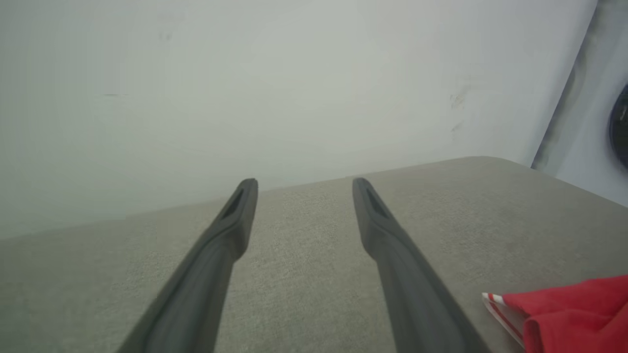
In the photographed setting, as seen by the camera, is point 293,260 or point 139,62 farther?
point 139,62

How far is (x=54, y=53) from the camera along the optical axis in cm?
36.8

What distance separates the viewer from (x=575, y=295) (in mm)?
202

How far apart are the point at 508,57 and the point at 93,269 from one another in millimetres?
1026

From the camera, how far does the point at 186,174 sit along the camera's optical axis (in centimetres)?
51.6

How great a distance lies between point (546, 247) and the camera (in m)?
0.285

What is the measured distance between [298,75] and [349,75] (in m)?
0.120

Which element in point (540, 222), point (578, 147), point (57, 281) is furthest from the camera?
point (578, 147)

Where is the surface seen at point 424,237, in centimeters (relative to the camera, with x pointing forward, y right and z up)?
(30.1, 14.1, -8.8)

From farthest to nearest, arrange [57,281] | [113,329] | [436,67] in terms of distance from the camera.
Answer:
[436,67] → [57,281] → [113,329]

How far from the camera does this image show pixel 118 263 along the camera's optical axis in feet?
0.879

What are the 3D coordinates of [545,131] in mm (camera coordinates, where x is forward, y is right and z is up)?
(884, 890, 138)

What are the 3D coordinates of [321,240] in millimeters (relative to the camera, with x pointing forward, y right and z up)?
(296, 11, -90)

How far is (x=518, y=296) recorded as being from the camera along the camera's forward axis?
20.7cm

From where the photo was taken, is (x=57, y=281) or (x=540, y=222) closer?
(x=57, y=281)

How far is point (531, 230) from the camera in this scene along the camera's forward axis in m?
0.315

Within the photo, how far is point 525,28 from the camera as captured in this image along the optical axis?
66.7cm

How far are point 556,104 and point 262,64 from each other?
105.5cm

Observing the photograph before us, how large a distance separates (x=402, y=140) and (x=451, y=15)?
32.6cm

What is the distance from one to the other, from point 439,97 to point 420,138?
123mm

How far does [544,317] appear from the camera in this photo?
0.171m

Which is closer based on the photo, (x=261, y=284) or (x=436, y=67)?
(x=261, y=284)

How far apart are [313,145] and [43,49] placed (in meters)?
0.510
